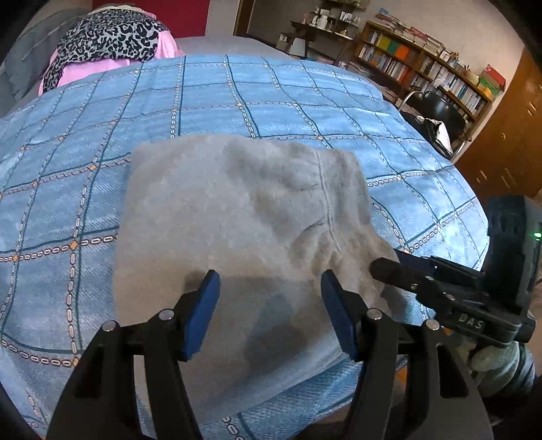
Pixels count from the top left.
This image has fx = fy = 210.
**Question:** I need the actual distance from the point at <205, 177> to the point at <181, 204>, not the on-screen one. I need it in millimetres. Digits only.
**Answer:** 33

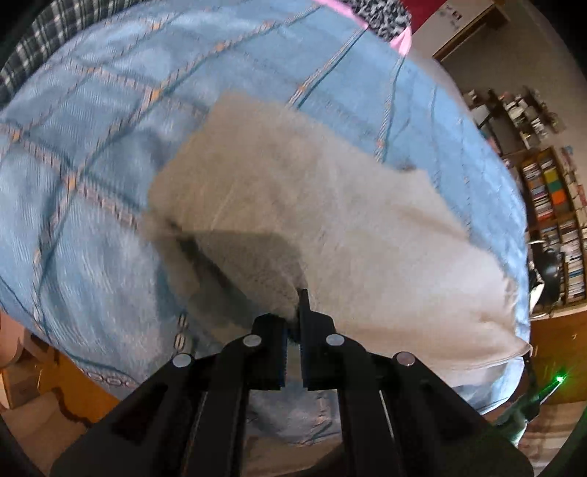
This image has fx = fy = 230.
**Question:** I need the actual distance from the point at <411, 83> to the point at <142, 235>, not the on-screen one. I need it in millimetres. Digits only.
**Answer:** 604

